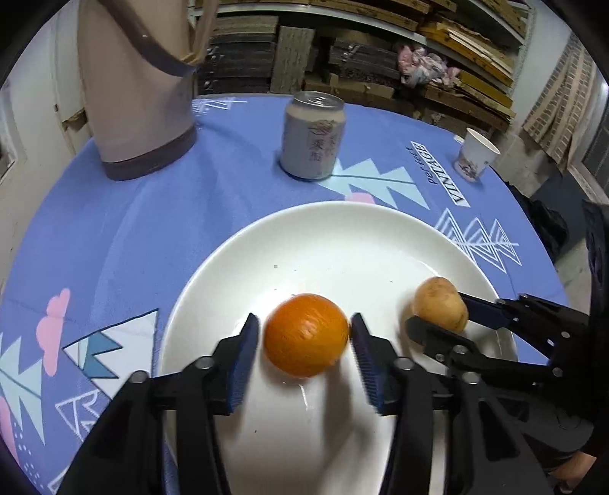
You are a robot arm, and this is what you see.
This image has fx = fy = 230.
<question>Tell which is farther away: the surface at <367, 316> or the surface at <378, 137>. Reply in plain English.</question>
<answer>Looking at the surface at <367, 316> and the surface at <378, 137>, the one further back is the surface at <378, 137>.</answer>
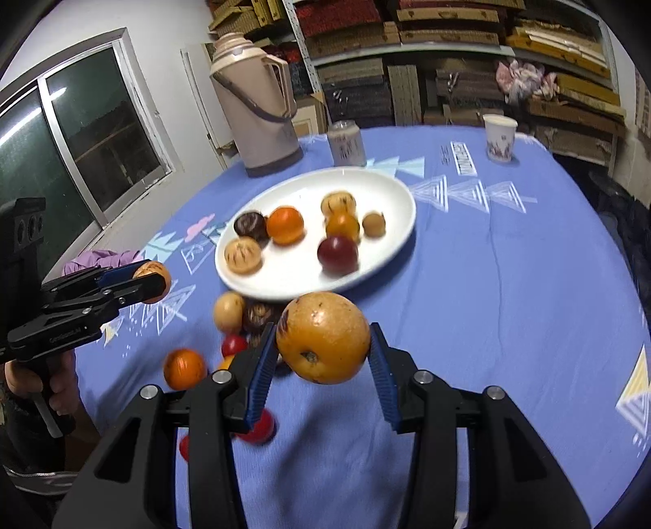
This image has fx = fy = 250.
<question>Tell which is farther away: the surface at <271, 283> or the surface at <110, 247>. Reply in plain English.</question>
<answer>Looking at the surface at <271, 283> and the surface at <110, 247>, the one further back is the surface at <110, 247>.</answer>
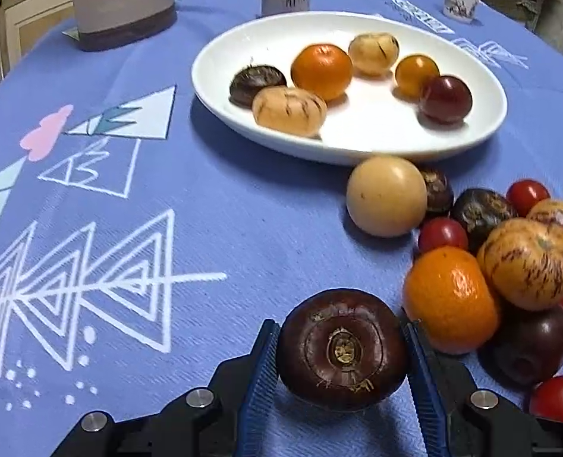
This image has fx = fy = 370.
<question>Tell which is farther away: the surface at <129, 224> or the surface at <519, 327>. Reply in plain English.</question>
<answer>Looking at the surface at <129, 224> and the surface at <519, 327>, the one further back is the surface at <129, 224>.</answer>
